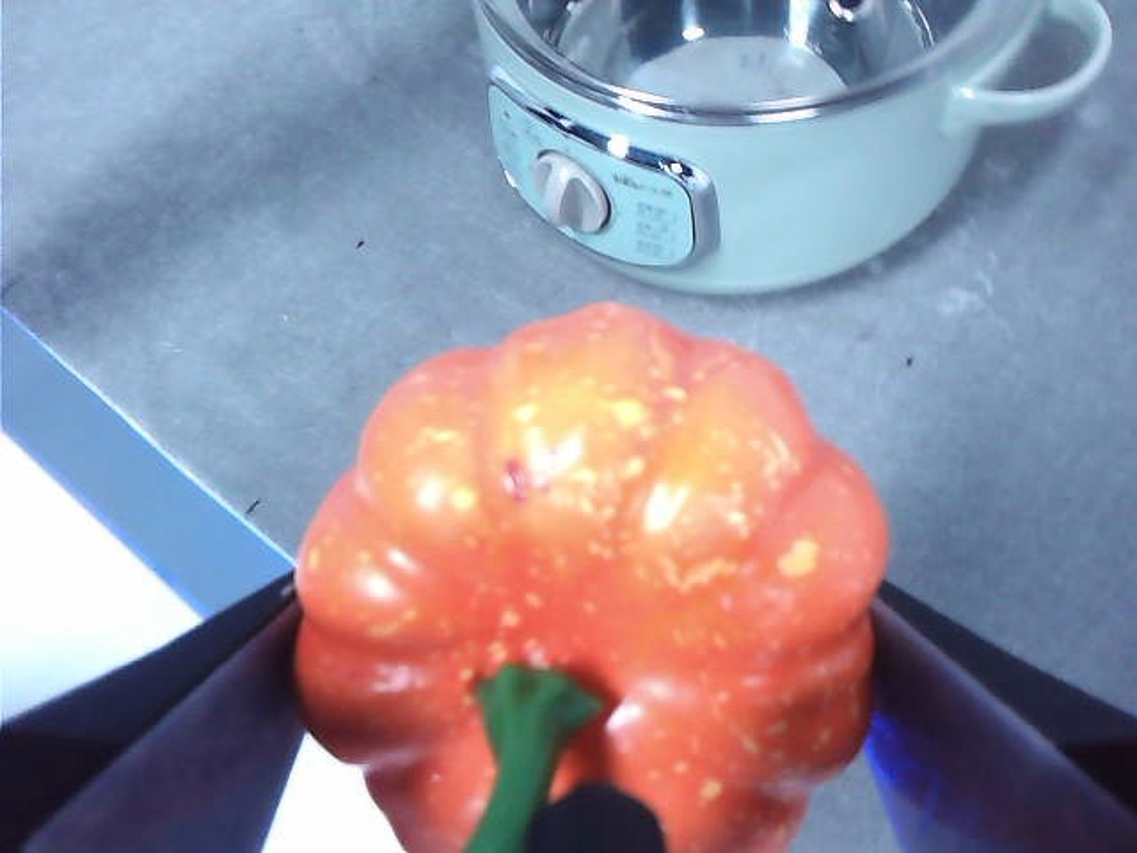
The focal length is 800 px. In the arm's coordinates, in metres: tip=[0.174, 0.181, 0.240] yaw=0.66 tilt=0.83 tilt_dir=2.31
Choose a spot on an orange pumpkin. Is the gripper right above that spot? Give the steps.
Orange pumpkin: at (596, 569)
Going straight down, the gripper lands at: (581, 578)
Error right in the picture ≈ 0.005 m
Error up in the picture ≈ -0.010 m
Picture right, in the arm's axes = (cos(yaw), sin(yaw)) = (cos(0.66), sin(0.66)) = (0.790, 0.613)
Picture up, in the arm's axes = (-sin(yaw), cos(yaw)) = (-0.613, 0.790)
Move = error right × picture right + error up × picture up = 0.005 × (0.790, 0.613) + (-0.010) × (-0.613, 0.790) = (0.010, -0.005) m
New position = tip + move = (0.174, 0.181) + (0.010, -0.005) = (0.184, 0.176) m
Distance to move = √(0.010² + (-0.005)²) = 0.011 m
Lined up (within 0.02 m)? 0.011 < 0.02, so yes
